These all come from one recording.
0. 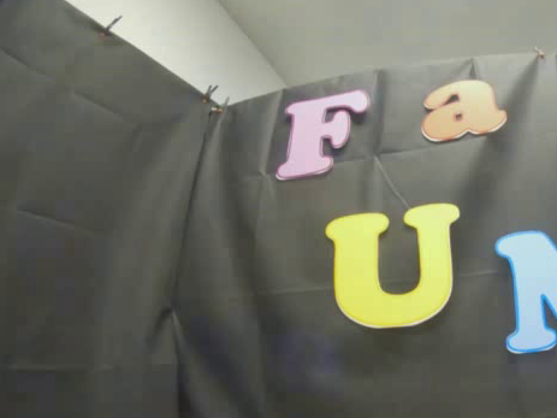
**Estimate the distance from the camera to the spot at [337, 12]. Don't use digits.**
Two hundred fifty-two centimetres.

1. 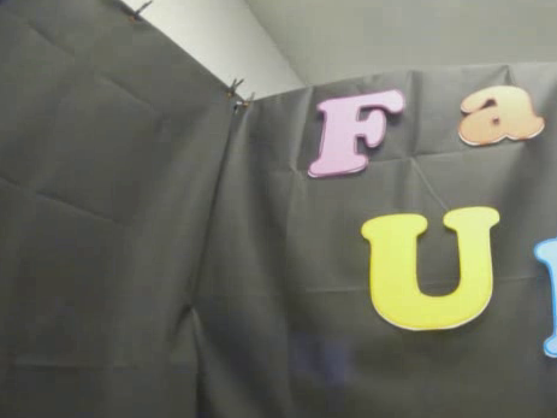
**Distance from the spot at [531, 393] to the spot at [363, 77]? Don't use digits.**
One hundred thirty-four centimetres.

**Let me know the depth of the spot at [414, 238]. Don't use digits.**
Ninety-four centimetres.

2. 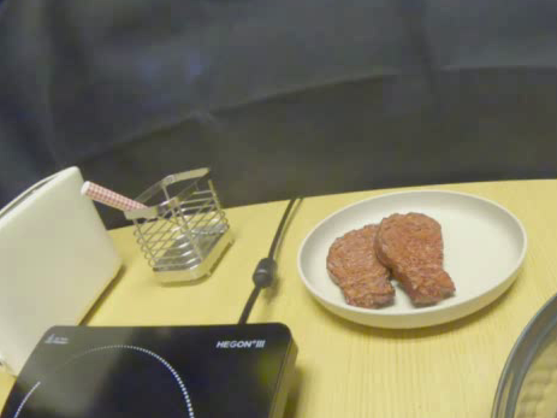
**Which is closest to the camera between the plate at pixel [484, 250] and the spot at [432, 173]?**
The plate at pixel [484, 250].

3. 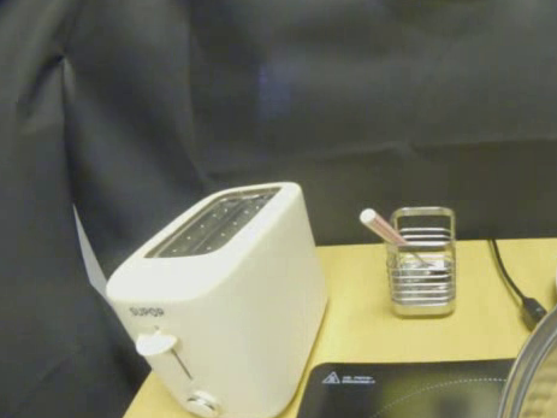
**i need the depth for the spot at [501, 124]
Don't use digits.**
Fifty-one centimetres.

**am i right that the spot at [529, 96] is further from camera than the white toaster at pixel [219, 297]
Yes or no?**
Yes.

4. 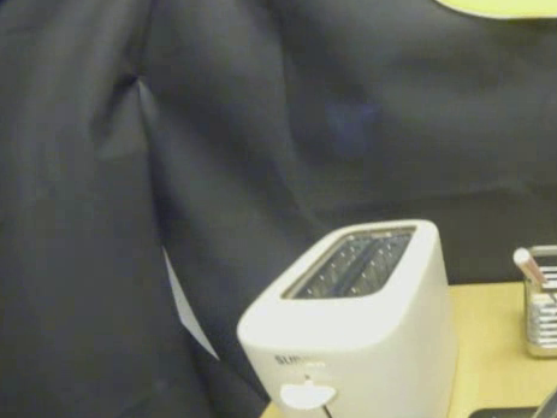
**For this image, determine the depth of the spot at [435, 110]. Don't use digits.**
Fifty-two centimetres.

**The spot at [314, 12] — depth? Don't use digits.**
Fifty-six centimetres.

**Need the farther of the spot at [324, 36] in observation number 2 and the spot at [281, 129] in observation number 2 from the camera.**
The spot at [281, 129] in observation number 2.

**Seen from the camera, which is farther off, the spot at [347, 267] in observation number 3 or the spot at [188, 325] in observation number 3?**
The spot at [347, 267] in observation number 3.

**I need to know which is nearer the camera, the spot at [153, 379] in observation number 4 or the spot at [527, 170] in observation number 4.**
The spot at [527, 170] in observation number 4.

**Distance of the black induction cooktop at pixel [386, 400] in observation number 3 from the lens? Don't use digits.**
Twenty-six centimetres.

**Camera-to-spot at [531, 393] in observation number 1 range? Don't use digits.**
Sixty-four centimetres.

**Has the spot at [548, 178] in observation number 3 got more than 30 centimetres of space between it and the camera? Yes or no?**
Yes.

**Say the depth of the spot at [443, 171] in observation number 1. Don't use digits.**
One hundred one centimetres.

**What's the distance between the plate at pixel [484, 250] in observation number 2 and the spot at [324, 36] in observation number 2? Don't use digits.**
Forty centimetres.

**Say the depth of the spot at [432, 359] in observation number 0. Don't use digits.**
Eighty centimetres.

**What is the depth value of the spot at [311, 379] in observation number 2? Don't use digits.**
Twenty-seven centimetres.

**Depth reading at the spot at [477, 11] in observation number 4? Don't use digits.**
Forty-five centimetres.

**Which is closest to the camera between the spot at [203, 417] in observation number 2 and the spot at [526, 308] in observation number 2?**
The spot at [203, 417] in observation number 2.

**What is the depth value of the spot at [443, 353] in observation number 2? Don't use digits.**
Twenty-five centimetres.

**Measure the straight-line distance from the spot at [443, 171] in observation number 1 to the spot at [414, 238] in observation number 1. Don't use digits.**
Twenty-five centimetres.

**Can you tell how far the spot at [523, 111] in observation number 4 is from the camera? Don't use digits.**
Forty-six centimetres.

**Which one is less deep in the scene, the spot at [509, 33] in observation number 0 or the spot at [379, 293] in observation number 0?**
The spot at [379, 293] in observation number 0.

